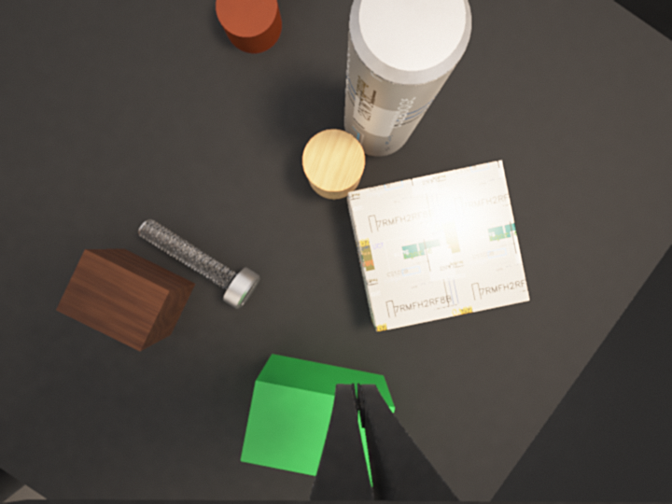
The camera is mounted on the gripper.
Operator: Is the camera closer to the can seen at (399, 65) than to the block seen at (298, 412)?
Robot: yes
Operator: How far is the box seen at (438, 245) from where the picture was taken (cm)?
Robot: Its depth is about 24.8 centimeters.
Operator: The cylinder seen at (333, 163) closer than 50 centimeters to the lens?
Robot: yes
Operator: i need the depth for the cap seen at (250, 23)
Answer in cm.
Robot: Somewhere near 26.1 centimeters.
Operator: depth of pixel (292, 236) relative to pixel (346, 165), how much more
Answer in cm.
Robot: It's 4.3 centimeters deeper.
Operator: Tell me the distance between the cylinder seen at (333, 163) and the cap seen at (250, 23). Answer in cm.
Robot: Approximately 12.5 centimeters.
